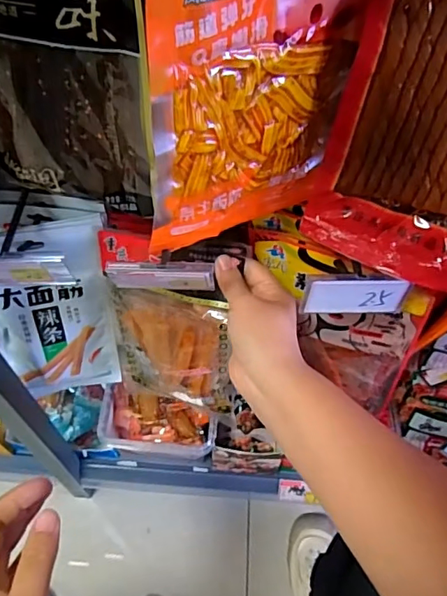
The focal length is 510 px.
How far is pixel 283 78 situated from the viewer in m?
0.316

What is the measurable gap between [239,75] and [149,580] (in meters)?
0.761

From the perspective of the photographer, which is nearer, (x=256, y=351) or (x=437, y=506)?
(x=437, y=506)

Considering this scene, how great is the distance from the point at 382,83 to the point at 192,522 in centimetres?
72.7

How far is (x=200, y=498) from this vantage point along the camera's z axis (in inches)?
33.19

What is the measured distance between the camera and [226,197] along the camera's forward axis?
36.9cm

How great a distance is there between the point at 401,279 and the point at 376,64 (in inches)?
6.04

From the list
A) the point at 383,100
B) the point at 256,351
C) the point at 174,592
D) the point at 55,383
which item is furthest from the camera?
the point at 174,592

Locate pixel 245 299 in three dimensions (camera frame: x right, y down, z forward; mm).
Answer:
(18, 1, 413)

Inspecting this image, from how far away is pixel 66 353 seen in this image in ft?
1.791

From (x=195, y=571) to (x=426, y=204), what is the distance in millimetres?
682

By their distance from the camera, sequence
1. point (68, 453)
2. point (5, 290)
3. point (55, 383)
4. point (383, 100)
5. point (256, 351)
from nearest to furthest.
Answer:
point (383, 100) < point (256, 351) < point (5, 290) < point (55, 383) < point (68, 453)

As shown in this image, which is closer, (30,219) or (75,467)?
(30,219)

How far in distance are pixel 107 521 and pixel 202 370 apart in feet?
1.439

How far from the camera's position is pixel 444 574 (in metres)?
0.318

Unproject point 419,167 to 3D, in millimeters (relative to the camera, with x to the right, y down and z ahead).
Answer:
(136, -91, 353)

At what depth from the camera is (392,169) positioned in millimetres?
359

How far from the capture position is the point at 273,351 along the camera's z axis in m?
0.387

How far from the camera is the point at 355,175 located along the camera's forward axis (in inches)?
14.58

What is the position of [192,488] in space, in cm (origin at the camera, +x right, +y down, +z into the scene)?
(-5.2, 31.5, 84.9)

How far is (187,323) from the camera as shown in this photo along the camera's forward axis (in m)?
0.483

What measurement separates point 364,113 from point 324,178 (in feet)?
0.196
